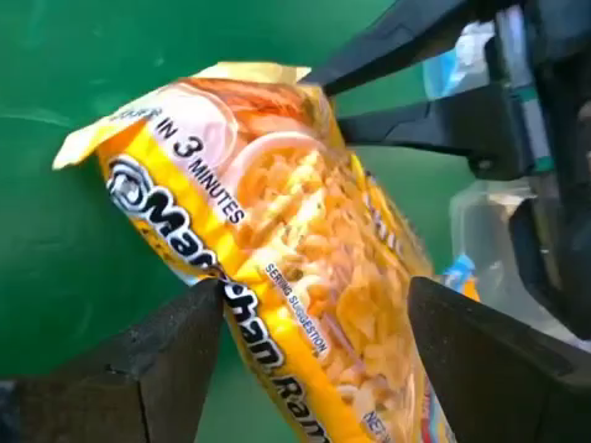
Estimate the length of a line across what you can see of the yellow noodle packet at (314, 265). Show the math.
True size ≈ 12.2 cm
Opposite edges: (155, 90), (430, 393)
Size in pixels = √((430 − 155)² + (393 − 90)²) = 409 px
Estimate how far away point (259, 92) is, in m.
0.110
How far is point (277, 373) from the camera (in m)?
0.100
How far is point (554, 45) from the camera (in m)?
0.115
